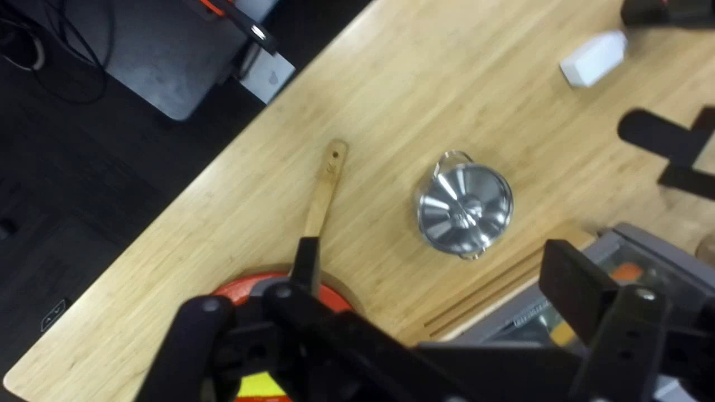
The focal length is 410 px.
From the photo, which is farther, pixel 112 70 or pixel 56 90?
pixel 56 90

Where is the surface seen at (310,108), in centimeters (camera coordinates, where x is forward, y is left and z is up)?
(49.6, 5.7, 11.5)

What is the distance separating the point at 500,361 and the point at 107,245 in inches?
62.10

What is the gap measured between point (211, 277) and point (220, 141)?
86.4 cm

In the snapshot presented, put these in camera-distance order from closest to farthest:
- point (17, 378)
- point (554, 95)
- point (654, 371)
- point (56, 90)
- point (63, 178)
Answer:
point (654, 371) < point (554, 95) < point (17, 378) < point (56, 90) < point (63, 178)

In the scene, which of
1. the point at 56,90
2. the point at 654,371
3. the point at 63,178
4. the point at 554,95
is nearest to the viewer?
the point at 654,371

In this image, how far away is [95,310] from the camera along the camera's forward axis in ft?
1.804

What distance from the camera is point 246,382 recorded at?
1.862ft

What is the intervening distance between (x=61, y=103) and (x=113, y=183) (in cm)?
27.9

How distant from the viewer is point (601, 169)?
57.7 centimetres

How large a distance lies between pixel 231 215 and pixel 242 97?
2.834ft

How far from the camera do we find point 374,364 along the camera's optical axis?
8.2 centimetres

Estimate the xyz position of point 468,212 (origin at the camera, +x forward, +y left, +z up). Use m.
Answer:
(0.505, -0.137, -0.012)

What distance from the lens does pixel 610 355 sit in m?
0.085

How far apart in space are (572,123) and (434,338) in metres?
0.345

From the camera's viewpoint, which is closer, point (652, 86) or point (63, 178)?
point (652, 86)

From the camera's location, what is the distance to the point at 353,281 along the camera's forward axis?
0.584m

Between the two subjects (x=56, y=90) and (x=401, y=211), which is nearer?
(x=401, y=211)

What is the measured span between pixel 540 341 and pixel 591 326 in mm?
414

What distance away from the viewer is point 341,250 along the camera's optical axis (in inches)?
22.27

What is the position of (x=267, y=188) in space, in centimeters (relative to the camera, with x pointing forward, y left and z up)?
(52.3, 11.4, 1.9)

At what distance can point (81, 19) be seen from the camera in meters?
0.522

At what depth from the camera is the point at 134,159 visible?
1322mm
